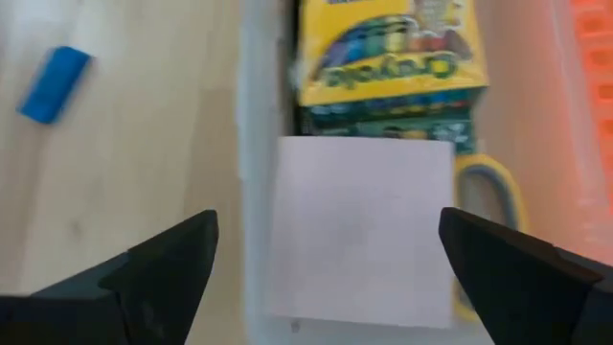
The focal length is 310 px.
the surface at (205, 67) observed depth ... 7 in
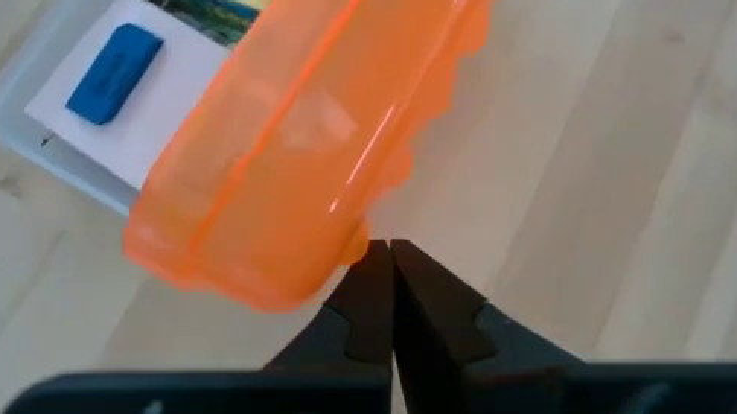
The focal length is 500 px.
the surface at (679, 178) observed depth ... 9 in
